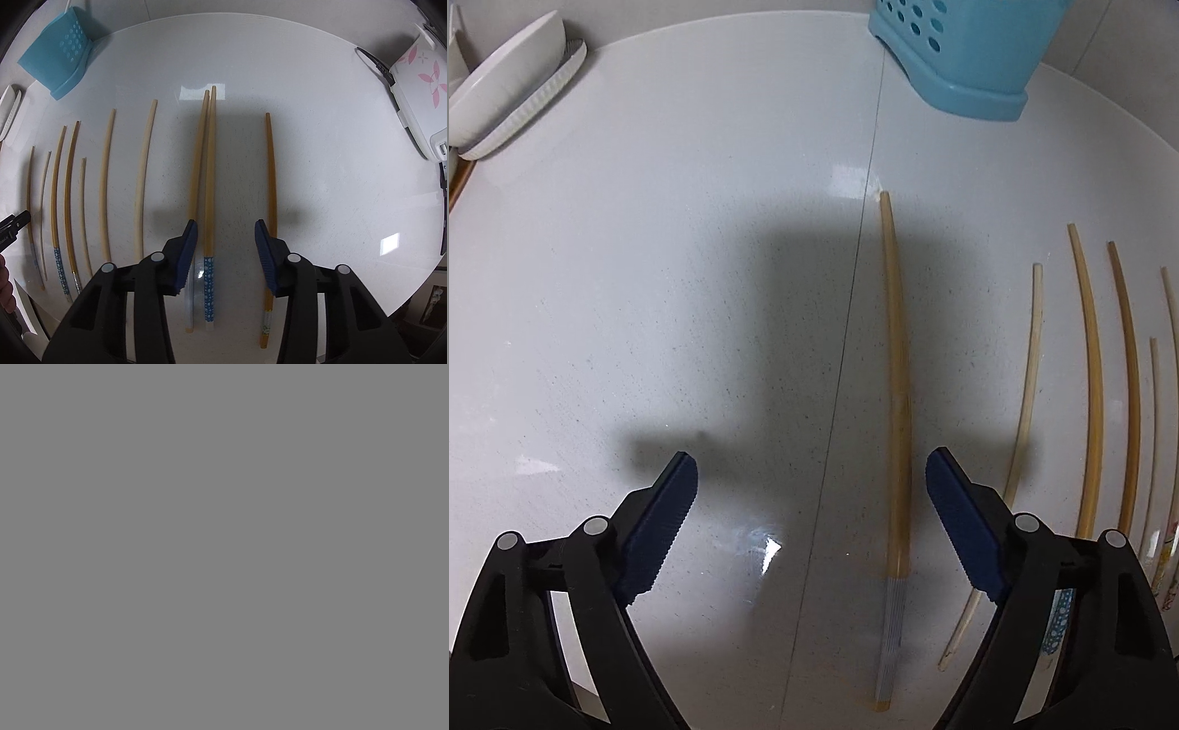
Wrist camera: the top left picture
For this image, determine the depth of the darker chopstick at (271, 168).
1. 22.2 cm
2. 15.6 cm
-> 2
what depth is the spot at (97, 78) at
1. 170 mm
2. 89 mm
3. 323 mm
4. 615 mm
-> 1
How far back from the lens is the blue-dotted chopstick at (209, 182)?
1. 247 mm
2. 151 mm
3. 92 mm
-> 2
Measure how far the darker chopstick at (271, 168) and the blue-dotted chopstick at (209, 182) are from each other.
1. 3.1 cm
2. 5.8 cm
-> 2
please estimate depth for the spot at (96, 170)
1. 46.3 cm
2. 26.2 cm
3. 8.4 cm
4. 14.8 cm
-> 4
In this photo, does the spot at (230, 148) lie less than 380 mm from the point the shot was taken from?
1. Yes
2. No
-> 1
